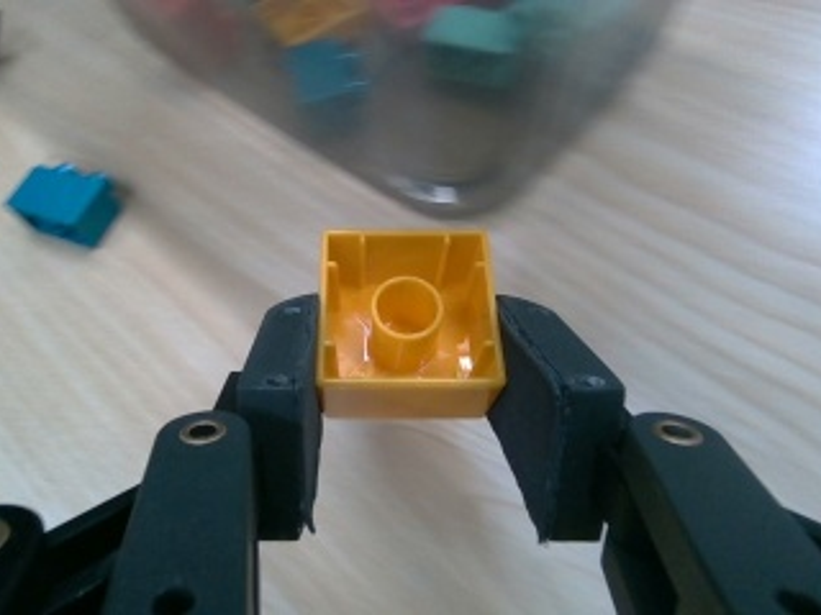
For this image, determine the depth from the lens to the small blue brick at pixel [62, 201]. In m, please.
0.19 m

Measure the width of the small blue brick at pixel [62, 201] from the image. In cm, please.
3 cm

